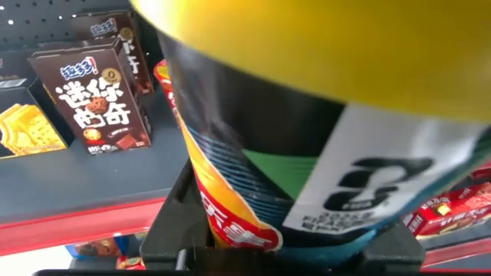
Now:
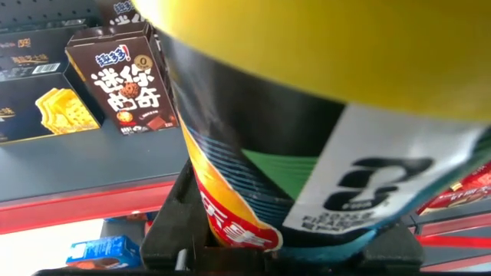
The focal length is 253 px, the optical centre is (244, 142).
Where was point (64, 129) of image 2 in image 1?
[26, 150]
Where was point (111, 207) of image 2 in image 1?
[68, 232]
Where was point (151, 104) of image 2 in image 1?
[120, 121]
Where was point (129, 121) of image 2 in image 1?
[97, 139]
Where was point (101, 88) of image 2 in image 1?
[67, 103]
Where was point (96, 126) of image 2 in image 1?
[62, 147]
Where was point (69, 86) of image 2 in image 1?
[33, 102]
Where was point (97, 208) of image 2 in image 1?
[51, 234]
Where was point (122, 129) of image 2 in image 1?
[89, 149]
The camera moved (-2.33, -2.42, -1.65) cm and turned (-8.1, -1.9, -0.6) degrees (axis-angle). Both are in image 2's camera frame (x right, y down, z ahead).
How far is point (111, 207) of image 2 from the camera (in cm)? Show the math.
Match in image 1: (68, 232)
Lens distortion: small
Corrected for the turn = (68, 232) rotated by (8.1, 1.9, 0.6) degrees = (86, 190)
Parallax in x = 86 − 111 = -25 px
Pixels from centre = 86 − 244 = -158 px
Depth = (focal length × move right − pixels from centre × move ahead) ÷ parallax = (253 × (-2.33) − (-158) × (-1.65)) ÷ (-25) = (-589.49 − 260.7) ÷ (-25) = -850.19 ÷ (-25) = 34.0 cm
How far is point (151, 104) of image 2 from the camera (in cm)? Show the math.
Match in image 1: (120, 121)
Lens distortion: small
Corrected for the turn = (120, 121) rotated by (8.1, 1.9, 0.6) degrees = (128, 84)
Parallax in x = 128 − 151 = -23 px
Pixels from centre = 128 − 244 = -116 px
Depth = (focal length × move right − pixels from centre × move ahead) ÷ parallax = (253 × (-2.33) − (-116) × (-1.65)) ÷ (-23) = (-589.49 − 191.4) ÷ (-23) = -780.89 ÷ (-23) = 34.0 cm
